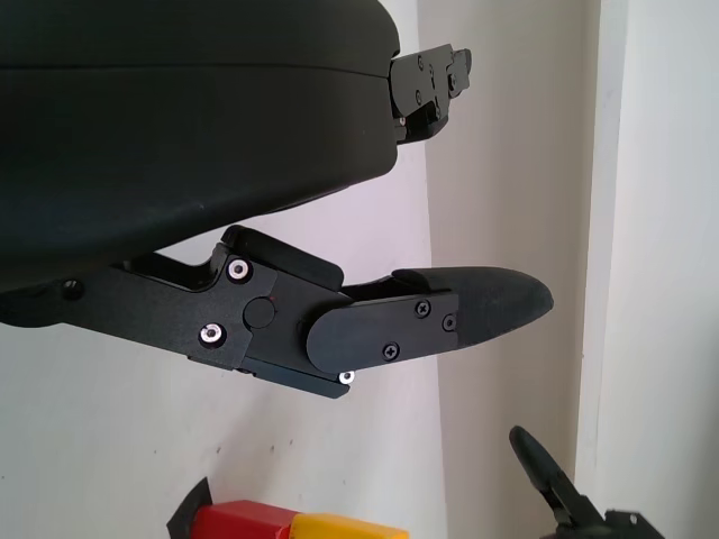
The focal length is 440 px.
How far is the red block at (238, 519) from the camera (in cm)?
21.1
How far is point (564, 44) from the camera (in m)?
0.37
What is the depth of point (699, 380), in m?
0.52
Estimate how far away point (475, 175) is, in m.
0.44
